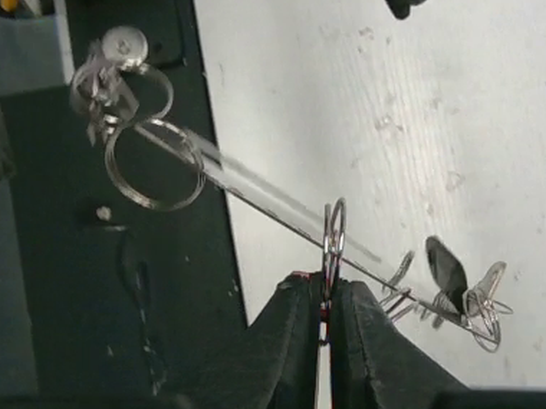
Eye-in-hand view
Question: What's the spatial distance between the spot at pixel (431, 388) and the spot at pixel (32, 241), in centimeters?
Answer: 37

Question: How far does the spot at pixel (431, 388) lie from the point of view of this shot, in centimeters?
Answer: 8

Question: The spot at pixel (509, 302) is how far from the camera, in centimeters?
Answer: 39

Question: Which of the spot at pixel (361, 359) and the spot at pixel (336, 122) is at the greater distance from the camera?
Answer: spot at pixel (336, 122)

